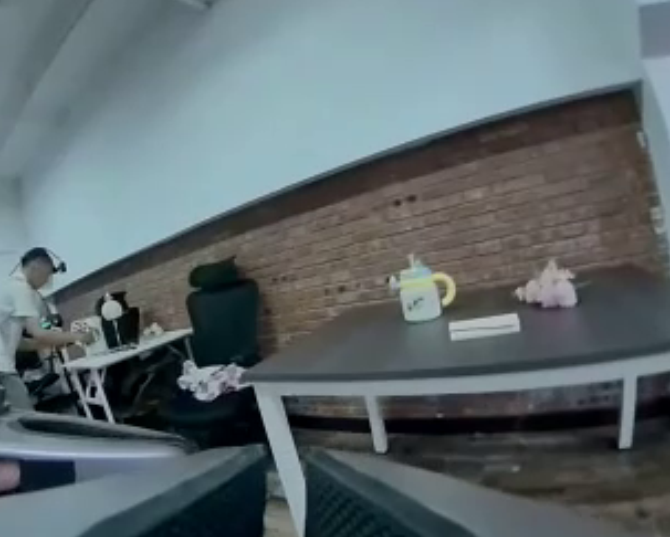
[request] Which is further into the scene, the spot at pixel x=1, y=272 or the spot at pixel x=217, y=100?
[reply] the spot at pixel x=1, y=272
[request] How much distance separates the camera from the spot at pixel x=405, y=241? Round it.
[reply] 5 ft
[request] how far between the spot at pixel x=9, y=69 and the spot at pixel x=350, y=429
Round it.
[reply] 13 ft
